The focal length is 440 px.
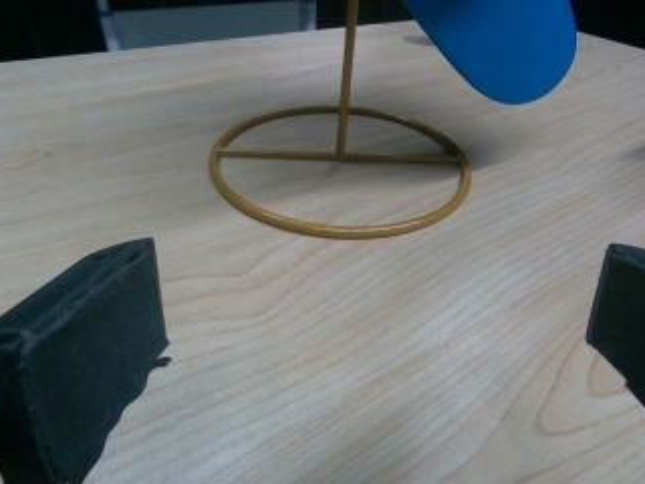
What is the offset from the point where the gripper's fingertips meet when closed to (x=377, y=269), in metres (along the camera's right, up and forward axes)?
(0.012, -0.005, 0.085)

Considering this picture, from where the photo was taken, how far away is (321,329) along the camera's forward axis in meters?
0.170

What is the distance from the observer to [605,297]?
0.080 metres

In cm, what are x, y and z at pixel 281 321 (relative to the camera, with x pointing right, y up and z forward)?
(-1.6, -3.1, 17.3)

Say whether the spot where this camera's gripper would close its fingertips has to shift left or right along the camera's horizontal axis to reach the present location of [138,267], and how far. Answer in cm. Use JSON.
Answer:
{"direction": "left", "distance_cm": 4.7}

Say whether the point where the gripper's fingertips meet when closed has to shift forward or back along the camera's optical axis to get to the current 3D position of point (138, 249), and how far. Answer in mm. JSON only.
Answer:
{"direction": "back", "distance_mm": 28}

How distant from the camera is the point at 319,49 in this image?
0.473 metres

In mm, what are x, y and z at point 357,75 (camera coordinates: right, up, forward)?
(33, 156, 408)

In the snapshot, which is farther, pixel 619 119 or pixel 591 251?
pixel 619 119

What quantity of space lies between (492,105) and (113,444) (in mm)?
357

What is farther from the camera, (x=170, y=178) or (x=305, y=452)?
(x=170, y=178)

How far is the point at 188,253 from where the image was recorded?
8.00 inches

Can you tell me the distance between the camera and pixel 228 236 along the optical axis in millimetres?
213

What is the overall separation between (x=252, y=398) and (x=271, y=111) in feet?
0.798

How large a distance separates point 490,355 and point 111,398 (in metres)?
0.133

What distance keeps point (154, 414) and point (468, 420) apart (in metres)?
0.102

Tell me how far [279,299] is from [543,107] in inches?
12.19

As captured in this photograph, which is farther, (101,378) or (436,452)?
(436,452)

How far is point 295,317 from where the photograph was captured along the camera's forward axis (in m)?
0.175

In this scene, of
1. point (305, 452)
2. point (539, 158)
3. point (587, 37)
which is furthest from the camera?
point (587, 37)

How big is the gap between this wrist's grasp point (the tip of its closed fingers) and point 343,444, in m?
0.059

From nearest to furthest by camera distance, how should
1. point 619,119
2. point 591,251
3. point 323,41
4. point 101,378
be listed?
point 101,378 < point 591,251 < point 619,119 < point 323,41

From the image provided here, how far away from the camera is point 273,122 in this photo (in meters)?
0.319

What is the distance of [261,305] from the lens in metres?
0.179

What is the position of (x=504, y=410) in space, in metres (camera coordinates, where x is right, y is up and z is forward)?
(0.061, -0.057, 0.145)

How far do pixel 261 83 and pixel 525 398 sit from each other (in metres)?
0.326

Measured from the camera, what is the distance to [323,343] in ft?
0.541
